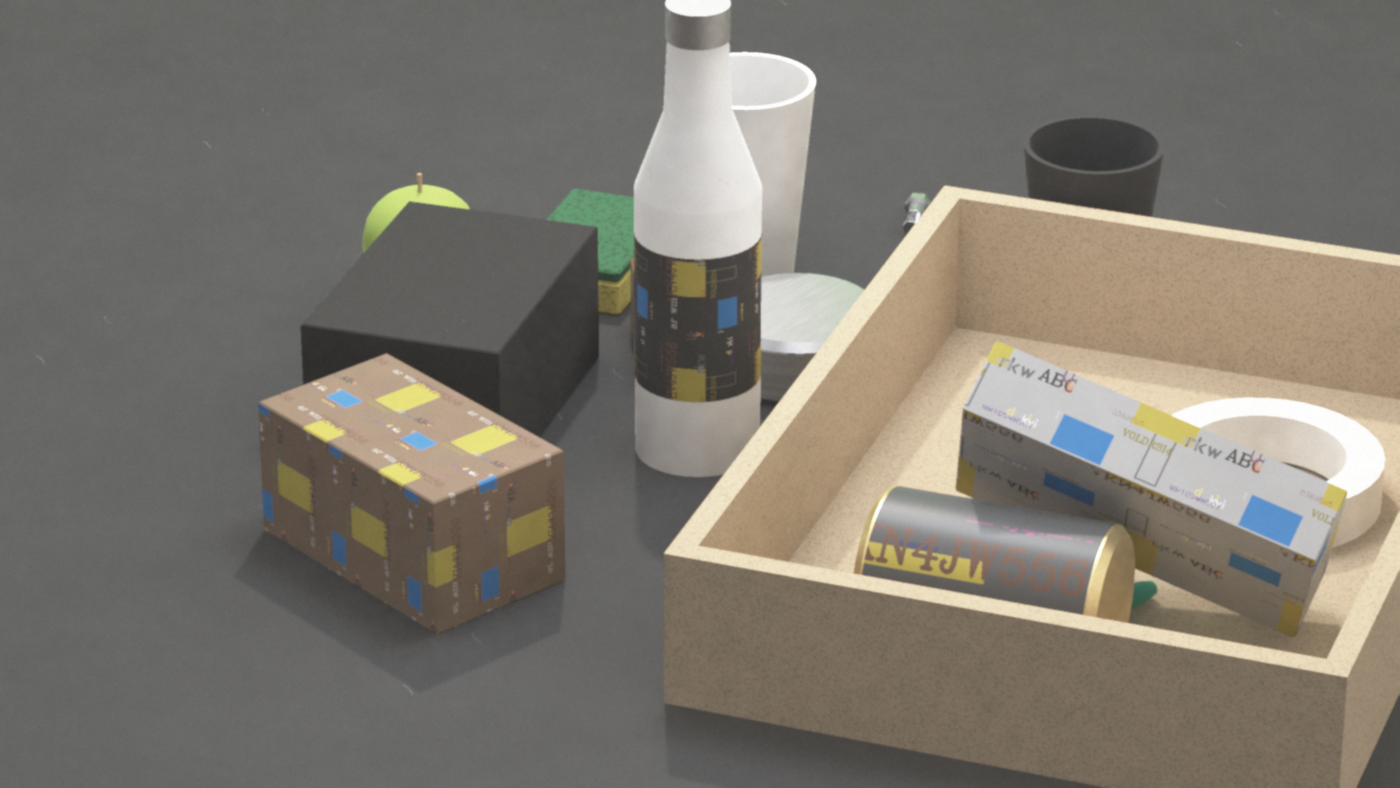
| depth of the point at (1271, 341) | 2.35 m |
| depth of the box @ (469, 308) | 2.27 m |
| depth of the bolt @ (915, 209) | 2.52 m |
